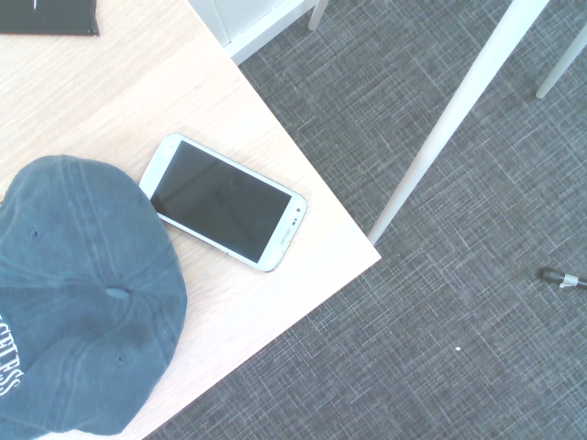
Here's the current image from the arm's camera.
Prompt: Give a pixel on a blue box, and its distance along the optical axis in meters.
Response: Blue box not found.

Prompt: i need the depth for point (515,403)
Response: 1.22 m.

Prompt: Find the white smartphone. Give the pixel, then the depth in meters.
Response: (225,202), 0.44 m

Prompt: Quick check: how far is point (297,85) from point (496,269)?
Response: 0.61 m.

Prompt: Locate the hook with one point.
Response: No hook visible.

